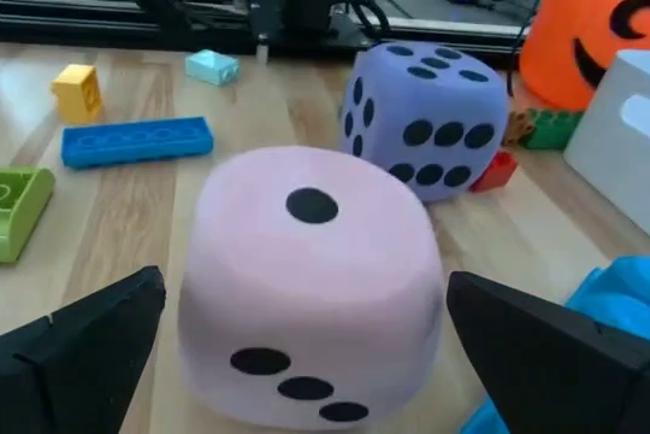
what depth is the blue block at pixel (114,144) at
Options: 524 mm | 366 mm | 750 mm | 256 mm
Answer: 256 mm
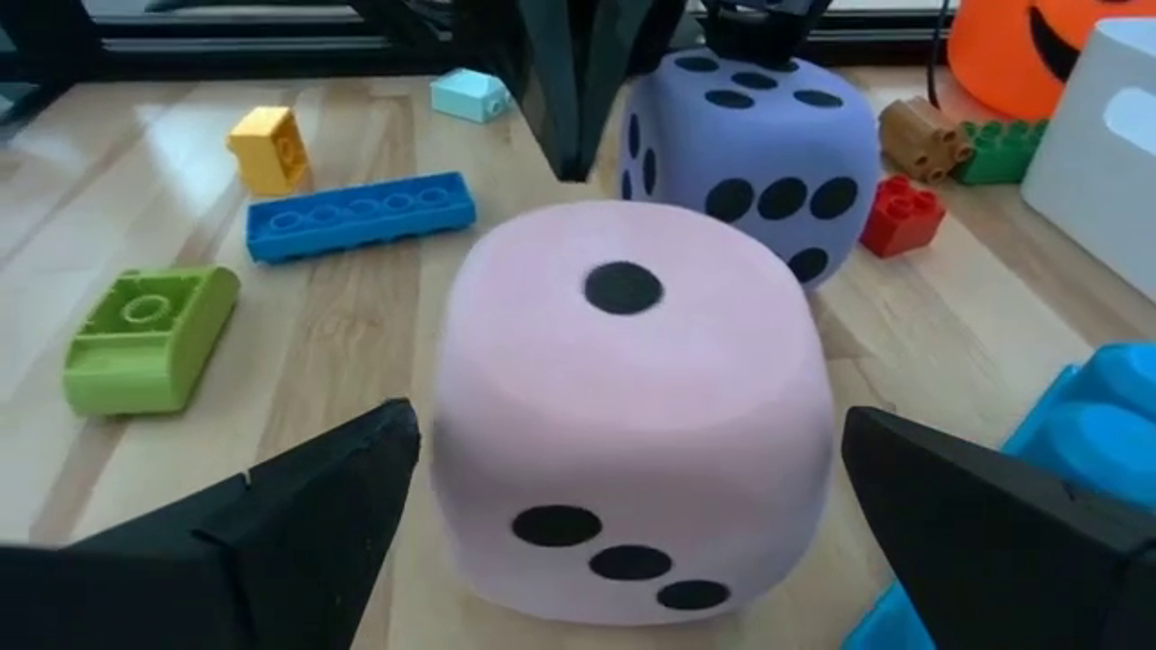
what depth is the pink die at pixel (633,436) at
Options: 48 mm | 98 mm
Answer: 98 mm
